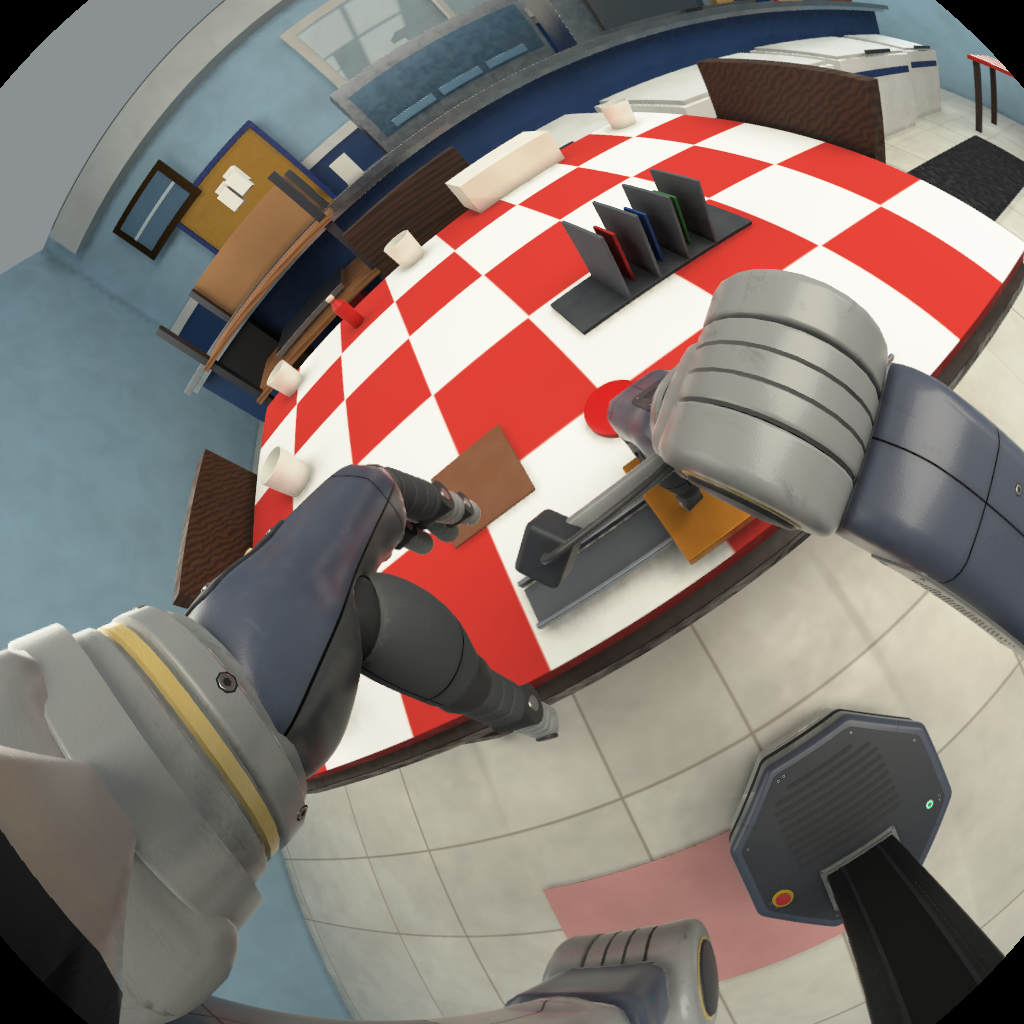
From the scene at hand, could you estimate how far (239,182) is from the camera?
92.4 centimetres

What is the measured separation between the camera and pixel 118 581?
1599 mm

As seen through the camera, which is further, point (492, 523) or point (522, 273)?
point (522, 273)

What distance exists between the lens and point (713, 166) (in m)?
0.536

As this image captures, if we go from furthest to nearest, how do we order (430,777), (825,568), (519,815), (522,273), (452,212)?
(430,777), (452,212), (519,815), (825,568), (522,273)

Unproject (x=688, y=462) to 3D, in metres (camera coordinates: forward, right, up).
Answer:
(0.100, 0.047, 0.013)

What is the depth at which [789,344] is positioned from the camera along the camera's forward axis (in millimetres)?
78

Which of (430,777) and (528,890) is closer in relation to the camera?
(528,890)

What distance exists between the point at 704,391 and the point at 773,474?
0.099 feet

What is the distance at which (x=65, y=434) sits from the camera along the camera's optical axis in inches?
59.95

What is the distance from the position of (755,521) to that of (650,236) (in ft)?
1.409

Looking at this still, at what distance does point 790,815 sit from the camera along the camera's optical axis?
1.641 feet

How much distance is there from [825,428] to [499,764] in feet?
4.426

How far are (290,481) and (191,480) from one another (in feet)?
9.210

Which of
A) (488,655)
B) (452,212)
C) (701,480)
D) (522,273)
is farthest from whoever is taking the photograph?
(452,212)

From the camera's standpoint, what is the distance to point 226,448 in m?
3.111

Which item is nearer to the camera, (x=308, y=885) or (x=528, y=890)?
(x=528, y=890)

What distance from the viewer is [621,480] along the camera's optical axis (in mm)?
173

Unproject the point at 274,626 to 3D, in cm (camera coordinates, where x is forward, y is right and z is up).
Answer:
(6.6, -4.6, -2.2)

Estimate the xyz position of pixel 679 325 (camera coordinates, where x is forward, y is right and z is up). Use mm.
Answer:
(452, 218, 243)

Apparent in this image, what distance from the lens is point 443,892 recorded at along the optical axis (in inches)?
39.19

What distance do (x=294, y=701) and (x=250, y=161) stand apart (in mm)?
4435

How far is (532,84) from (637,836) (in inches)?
128.27
